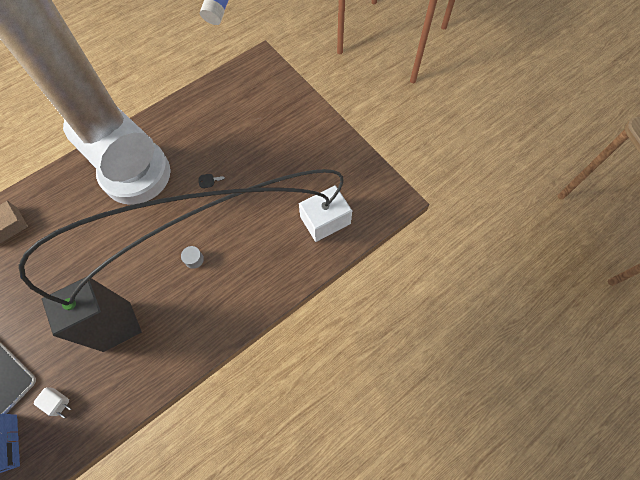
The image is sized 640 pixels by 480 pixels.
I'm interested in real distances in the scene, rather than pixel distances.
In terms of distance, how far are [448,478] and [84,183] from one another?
1340mm

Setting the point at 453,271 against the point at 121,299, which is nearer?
the point at 121,299

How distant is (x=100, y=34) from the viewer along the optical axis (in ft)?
7.062

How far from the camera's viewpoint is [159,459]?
4.643 feet

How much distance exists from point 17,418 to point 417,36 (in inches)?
84.61

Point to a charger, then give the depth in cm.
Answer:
(52,402), 63.1 cm

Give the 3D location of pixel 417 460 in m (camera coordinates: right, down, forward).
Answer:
(0.315, 0.712, 1.405)

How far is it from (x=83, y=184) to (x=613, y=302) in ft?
5.720

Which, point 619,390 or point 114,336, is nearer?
point 114,336

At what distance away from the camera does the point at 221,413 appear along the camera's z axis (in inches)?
57.76

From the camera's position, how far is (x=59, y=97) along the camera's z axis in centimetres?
56.4

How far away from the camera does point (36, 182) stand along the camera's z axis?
80.3cm

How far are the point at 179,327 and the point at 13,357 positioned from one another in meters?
0.254

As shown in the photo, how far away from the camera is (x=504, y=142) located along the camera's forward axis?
1877 millimetres

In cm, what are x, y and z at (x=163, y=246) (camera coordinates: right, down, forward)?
(-27.0, 1.1, 75.0)

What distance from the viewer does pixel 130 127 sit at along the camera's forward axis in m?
0.668

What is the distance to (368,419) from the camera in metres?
1.455

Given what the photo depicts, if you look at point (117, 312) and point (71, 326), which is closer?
point (71, 326)
